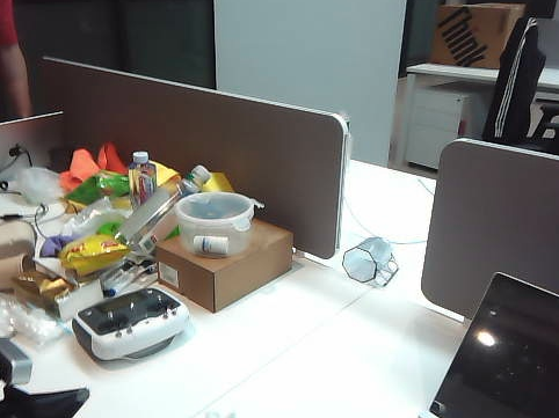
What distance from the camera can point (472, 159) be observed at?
863 mm

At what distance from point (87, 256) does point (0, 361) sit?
522 millimetres

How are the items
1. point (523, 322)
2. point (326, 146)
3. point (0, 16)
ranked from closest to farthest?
point (523, 322) → point (326, 146) → point (0, 16)

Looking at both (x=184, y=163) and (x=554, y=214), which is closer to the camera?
(x=554, y=214)

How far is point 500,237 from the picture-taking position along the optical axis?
873 millimetres

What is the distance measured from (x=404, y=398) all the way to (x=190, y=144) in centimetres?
79.5

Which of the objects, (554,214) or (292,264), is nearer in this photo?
(554,214)

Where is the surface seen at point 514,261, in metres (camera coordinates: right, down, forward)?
(0.382, 0.085, 0.870)

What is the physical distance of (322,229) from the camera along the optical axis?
111.1cm

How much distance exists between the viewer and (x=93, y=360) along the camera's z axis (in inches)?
33.82

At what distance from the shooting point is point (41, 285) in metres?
0.987

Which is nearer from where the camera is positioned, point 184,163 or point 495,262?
point 495,262

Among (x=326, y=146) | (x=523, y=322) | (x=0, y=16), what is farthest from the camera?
(x=0, y=16)

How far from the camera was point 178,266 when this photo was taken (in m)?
1.025

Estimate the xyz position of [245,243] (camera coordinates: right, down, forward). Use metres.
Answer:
(-0.068, 0.069, 1.038)

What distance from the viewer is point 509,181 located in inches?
32.74

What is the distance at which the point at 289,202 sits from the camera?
1.145 metres

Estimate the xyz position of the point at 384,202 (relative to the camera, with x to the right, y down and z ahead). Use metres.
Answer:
(0.299, -0.019, 1.513)

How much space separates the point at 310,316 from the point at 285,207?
27.1 centimetres

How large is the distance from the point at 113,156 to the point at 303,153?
2.283 ft

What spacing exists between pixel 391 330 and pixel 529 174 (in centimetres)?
35.1

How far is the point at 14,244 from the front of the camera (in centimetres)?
109.6

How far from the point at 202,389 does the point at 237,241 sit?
306 mm
